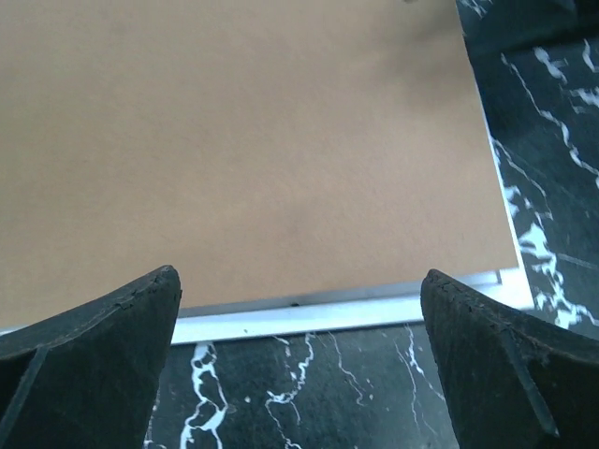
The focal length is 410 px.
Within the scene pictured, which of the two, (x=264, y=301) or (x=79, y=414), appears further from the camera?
(x=264, y=301)

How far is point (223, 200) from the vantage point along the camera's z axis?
28.1 cm

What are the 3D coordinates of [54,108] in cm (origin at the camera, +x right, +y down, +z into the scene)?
(-19.5, -9.2, 32.4)

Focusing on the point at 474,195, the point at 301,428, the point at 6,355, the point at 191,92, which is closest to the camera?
the point at 6,355

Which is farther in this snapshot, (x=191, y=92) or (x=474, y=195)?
(x=191, y=92)

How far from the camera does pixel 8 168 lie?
0.313 metres

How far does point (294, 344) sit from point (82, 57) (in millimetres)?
289

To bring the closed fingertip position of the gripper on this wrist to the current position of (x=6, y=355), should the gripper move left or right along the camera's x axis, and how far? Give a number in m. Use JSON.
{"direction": "left", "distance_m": 0.051}

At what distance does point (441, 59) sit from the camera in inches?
11.64

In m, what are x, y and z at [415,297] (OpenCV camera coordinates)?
(0.071, 0.045, 0.247)

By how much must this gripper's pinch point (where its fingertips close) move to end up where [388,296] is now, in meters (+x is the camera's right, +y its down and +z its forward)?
(0.055, 0.025, 0.101)

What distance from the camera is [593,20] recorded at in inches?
8.24

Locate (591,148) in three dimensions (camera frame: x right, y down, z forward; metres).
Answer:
(0.198, -0.052, 0.268)

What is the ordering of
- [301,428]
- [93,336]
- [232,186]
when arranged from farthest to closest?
1. [232,186]
2. [301,428]
3. [93,336]

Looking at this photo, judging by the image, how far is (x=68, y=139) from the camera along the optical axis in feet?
1.027

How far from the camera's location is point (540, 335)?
0.277ft

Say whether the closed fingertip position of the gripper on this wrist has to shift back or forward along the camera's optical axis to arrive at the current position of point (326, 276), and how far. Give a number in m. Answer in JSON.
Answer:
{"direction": "forward", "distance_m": 0.106}

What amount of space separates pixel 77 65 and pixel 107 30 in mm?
40

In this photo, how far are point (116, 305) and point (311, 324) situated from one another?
0.539 feet

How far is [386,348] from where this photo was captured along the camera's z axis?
0.246 m

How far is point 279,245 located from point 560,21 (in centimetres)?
20.3

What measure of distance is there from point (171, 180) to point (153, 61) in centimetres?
11.0

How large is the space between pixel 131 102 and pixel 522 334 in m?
0.315

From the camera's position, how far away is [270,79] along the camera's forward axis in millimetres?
309

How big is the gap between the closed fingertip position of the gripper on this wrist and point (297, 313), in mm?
112

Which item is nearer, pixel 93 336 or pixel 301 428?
pixel 93 336

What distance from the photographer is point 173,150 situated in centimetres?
29.8
